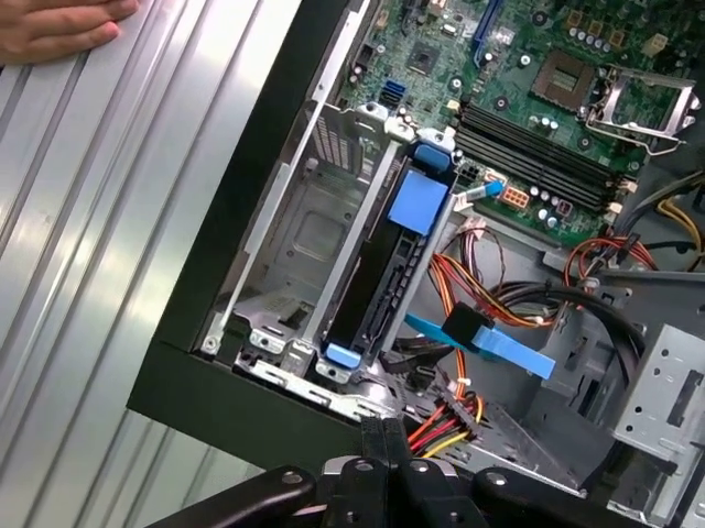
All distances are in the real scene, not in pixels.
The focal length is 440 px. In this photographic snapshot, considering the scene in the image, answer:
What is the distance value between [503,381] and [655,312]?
137 millimetres

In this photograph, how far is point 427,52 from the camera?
1.138 ft

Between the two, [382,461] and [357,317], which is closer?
[382,461]

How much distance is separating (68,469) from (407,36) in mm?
464

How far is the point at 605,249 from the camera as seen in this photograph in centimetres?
34.1

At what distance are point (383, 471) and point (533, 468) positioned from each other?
0.588 feet

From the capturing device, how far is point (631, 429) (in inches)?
8.19

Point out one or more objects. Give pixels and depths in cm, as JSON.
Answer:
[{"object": "disk", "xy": [380, 276], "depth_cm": 21.7}]

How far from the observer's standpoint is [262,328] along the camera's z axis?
220 millimetres

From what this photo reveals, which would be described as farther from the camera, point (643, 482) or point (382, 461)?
point (643, 482)

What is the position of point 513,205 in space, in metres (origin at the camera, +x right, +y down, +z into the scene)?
(0.129, -0.052, 0.347)

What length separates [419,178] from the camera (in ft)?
0.69

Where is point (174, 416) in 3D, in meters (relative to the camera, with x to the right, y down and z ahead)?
(-0.081, 0.067, 0.198)

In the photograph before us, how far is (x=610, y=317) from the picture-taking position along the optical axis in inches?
10.84

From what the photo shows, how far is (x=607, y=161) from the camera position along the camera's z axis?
35.0 centimetres

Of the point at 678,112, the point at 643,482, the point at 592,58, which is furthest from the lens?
the point at 592,58

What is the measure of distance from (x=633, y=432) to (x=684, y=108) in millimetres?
257

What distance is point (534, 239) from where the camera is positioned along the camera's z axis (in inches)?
14.23
